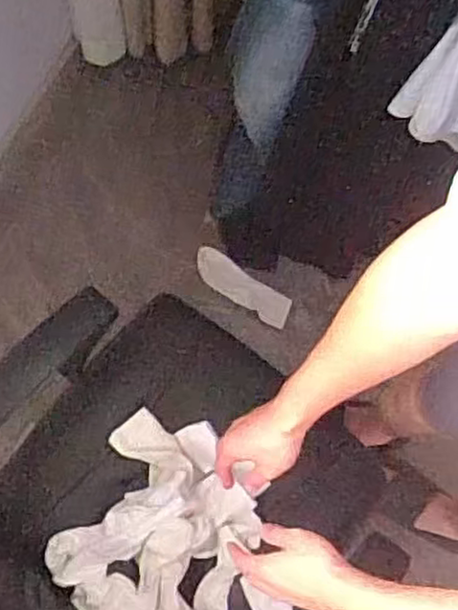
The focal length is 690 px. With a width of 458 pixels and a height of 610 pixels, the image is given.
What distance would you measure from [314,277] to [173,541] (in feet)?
2.733

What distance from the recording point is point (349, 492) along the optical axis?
151.6 cm

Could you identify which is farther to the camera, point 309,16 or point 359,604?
point 309,16

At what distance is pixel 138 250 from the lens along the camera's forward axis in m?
1.669

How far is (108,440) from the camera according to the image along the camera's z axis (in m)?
1.059

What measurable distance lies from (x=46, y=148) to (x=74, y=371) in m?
0.656

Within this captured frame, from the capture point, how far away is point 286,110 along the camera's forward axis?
1311mm

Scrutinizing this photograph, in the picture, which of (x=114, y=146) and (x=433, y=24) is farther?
(x=114, y=146)

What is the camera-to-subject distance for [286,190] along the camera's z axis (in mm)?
1526

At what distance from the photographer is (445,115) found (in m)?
1.221

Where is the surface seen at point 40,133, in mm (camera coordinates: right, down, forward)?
(-414, -376, 1505)

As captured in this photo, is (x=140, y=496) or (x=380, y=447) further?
(x=380, y=447)

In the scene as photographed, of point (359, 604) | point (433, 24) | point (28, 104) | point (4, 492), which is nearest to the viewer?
point (359, 604)

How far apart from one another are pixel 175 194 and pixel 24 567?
928 mm

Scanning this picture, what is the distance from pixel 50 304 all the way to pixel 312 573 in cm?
119.3

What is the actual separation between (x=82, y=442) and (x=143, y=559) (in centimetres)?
20.3

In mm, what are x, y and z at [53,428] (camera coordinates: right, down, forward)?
(-276, 194, 1064)

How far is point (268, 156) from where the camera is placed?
1.444 m

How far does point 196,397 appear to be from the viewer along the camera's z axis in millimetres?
1144

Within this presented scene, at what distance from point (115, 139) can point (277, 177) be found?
37.5cm

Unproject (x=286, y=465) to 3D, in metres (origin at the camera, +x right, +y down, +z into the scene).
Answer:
(0.061, 0.173, 0.741)

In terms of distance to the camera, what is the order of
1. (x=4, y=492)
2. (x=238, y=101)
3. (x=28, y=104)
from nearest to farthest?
(x=4, y=492) < (x=238, y=101) < (x=28, y=104)

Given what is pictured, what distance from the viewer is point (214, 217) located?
165.6cm
